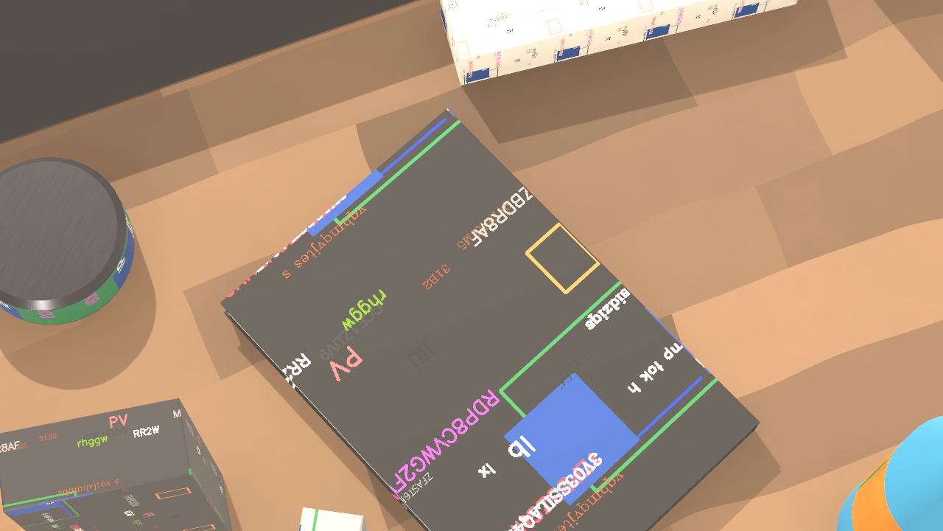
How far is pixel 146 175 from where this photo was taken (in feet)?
3.43

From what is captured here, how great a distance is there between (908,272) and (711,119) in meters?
0.14

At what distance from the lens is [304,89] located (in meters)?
1.06

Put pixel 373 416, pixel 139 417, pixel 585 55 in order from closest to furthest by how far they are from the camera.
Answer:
pixel 139 417 < pixel 373 416 < pixel 585 55

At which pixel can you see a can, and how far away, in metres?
(60, 241), 0.996 metres

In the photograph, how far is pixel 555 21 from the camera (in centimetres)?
103.5

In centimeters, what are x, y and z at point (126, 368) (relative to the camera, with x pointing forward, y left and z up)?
(101.1, 18.3, -5.4)

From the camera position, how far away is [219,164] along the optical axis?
1.05 meters

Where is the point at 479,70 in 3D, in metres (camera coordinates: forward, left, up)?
(1.049, -0.005, 0.107)

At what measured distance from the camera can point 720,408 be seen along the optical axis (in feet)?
3.24

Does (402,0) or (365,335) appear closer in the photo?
(365,335)

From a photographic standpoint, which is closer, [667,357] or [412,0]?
[667,357]

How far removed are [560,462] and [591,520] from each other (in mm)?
33

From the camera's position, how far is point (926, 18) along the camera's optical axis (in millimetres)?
1078

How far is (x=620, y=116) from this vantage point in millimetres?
1058

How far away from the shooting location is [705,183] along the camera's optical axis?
104.6cm

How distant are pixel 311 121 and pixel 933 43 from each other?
351mm
